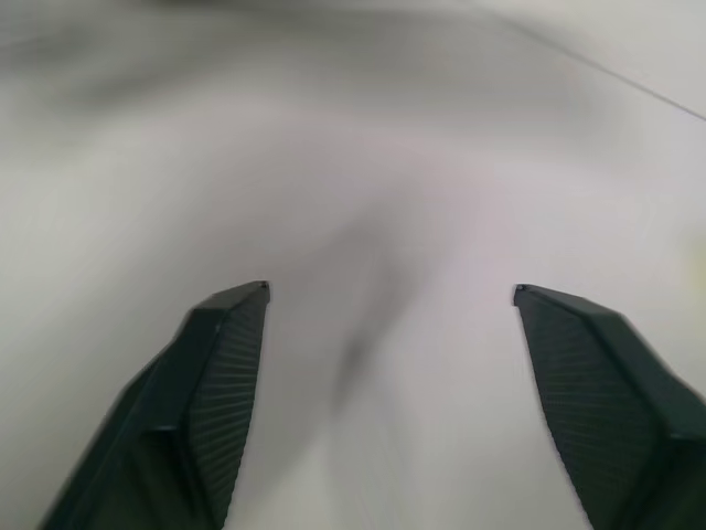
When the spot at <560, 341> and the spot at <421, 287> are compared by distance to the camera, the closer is the spot at <560, 341>.
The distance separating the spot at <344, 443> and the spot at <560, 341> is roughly 7.4 centimeters.
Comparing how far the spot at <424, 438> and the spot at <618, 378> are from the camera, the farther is the spot at <424, 438>.
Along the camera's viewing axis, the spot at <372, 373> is 14.0 centimeters out.
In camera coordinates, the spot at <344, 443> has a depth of 12.9 centimeters.
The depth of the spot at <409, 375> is 14.0 centimeters.
